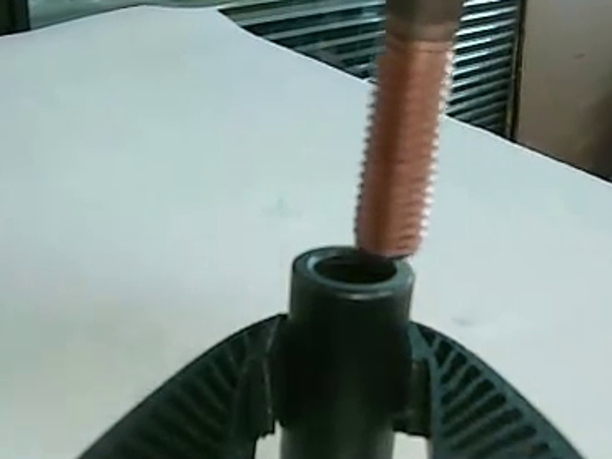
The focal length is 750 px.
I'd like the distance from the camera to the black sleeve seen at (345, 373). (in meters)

~0.122 meters

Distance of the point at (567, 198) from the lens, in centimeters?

~43.7 centimeters

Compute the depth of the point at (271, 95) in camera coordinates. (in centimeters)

~55.3 centimeters

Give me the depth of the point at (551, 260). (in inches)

~14.9 inches

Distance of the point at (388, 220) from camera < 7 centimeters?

no

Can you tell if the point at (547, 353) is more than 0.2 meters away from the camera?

yes

